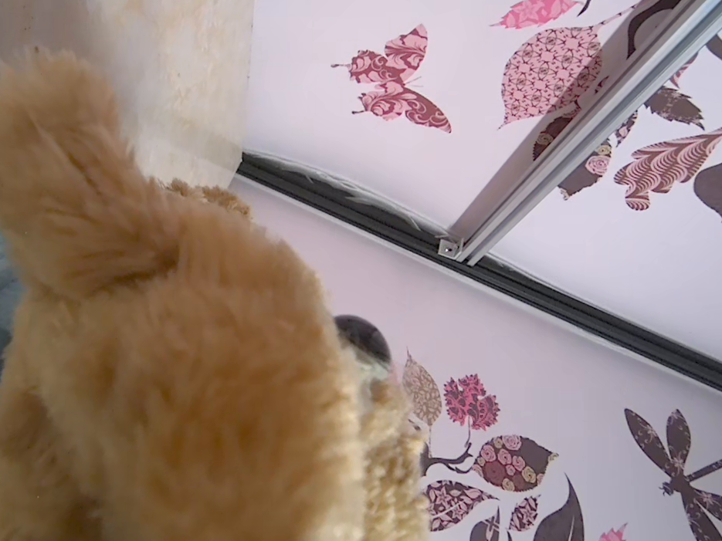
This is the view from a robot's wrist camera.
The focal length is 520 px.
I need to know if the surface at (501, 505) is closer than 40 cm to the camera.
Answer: No.
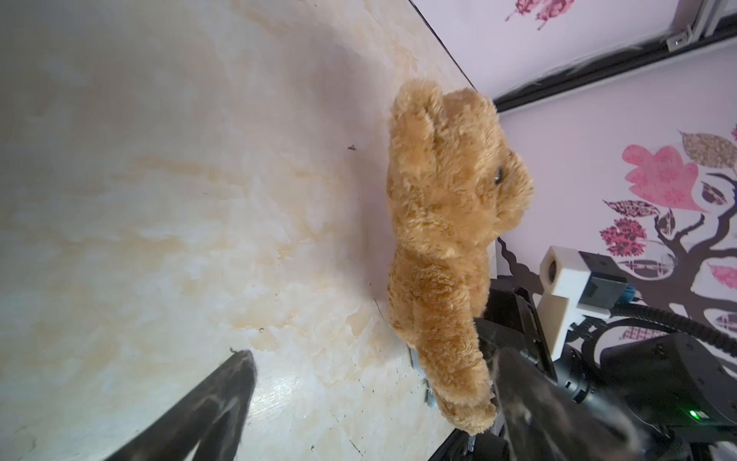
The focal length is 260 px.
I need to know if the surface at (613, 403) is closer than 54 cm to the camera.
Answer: Yes.
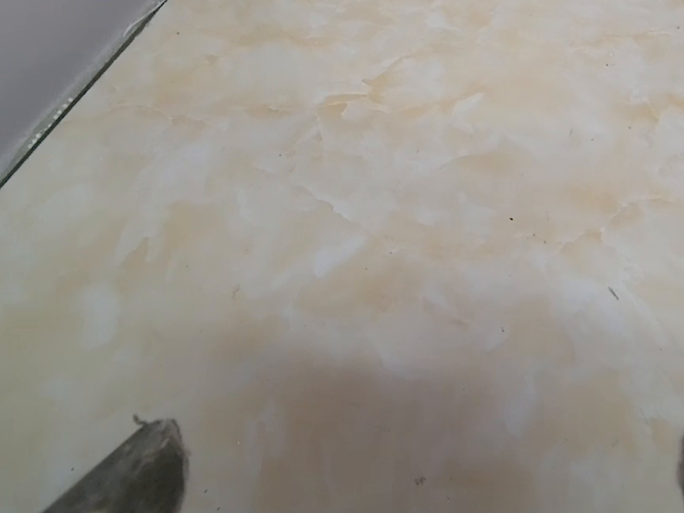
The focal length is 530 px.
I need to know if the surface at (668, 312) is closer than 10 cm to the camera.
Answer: No.
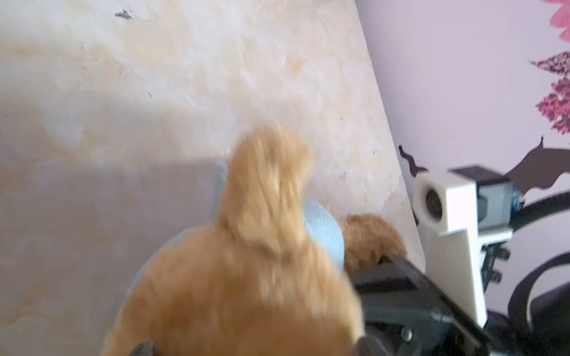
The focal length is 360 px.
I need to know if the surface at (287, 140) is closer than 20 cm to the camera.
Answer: Yes.
